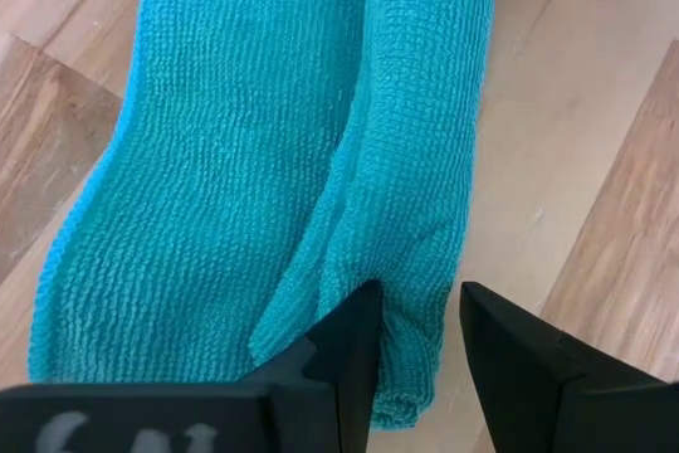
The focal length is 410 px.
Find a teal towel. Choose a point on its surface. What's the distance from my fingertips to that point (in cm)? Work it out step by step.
Where the fingertips would meet: pixel (415, 302), depth ≈ 11.0 cm
Teal towel: pixel (278, 189), depth ≈ 11.0 cm
Forward = object depth − fingertip depth = 11.0 − 11.0 = 0.0 cm
Right of the fingertips ≈ -3.7 cm
Down from the fingertips ≈ -3.0 cm
Total distance = √(forward² + right² + down²) = √(0.0² + (-3.7)² + (-3.0)²) = 4.8 cm
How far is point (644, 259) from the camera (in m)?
0.12
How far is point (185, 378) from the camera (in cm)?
10.1
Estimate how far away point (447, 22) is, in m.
0.10
